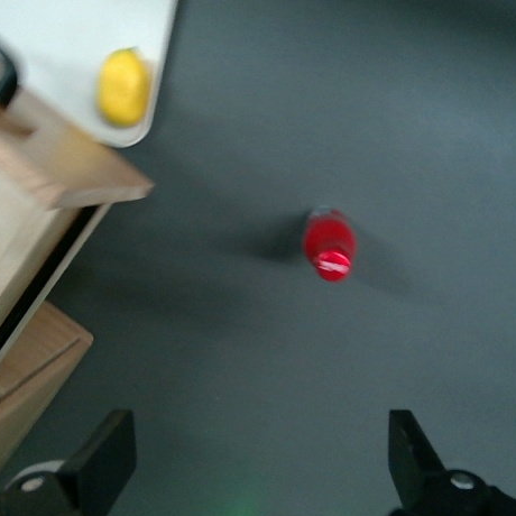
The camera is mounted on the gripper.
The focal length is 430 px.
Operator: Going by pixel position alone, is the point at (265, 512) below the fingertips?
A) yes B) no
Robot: A
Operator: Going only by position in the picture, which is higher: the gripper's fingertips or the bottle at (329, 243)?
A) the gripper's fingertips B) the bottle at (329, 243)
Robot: B
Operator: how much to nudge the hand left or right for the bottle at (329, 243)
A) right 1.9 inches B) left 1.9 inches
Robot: A
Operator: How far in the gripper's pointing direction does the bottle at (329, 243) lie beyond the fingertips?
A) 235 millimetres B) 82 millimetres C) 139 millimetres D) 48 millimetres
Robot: A
